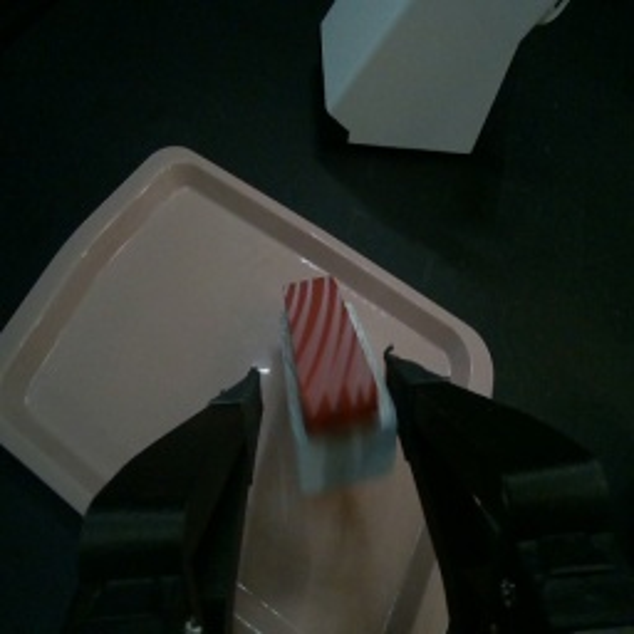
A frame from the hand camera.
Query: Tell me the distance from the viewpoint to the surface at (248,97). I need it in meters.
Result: approximately 0.254 m
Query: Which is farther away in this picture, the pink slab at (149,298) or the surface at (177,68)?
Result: the surface at (177,68)
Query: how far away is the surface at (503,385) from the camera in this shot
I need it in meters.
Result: approximately 0.197 m
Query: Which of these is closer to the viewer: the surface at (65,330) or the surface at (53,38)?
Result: the surface at (65,330)
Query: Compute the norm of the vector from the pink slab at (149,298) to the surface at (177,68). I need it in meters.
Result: approximately 0.137 m
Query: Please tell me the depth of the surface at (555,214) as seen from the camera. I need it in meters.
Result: approximately 0.245 m
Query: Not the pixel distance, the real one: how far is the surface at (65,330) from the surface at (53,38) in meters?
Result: approximately 0.175 m
